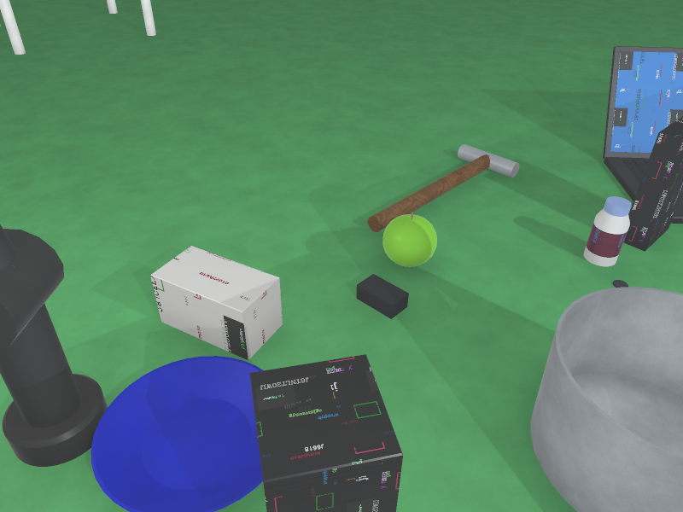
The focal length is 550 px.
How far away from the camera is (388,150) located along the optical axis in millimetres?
1040

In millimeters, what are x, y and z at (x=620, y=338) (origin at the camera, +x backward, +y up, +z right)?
(-553, -83, 281)

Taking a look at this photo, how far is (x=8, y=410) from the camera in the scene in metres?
0.493

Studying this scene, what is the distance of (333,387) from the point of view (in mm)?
312

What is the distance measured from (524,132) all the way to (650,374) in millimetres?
669

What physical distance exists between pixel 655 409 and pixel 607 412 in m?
0.049

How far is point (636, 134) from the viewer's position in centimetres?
99.2

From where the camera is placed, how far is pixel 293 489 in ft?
0.894

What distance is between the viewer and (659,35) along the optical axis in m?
1.795

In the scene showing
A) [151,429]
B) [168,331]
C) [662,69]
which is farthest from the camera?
[662,69]

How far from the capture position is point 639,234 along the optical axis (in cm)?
76.9

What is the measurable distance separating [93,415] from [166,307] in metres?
0.154

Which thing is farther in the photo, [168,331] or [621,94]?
[621,94]

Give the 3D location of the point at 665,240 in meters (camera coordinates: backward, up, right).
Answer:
(-0.797, 0.023, 0.471)

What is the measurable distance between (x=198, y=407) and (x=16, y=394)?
0.515 feet

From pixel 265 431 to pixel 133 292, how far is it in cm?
45.9

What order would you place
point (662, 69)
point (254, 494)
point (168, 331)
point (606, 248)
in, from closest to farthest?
1. point (254, 494)
2. point (168, 331)
3. point (606, 248)
4. point (662, 69)

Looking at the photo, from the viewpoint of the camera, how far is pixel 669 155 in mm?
699

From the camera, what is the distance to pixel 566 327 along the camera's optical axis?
509 millimetres

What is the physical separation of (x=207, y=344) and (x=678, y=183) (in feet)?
2.114

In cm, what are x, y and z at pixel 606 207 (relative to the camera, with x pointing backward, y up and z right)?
(-71.1, 6.3, 34.4)

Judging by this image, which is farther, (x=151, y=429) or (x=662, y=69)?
(x=662, y=69)

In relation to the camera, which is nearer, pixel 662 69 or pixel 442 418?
pixel 442 418
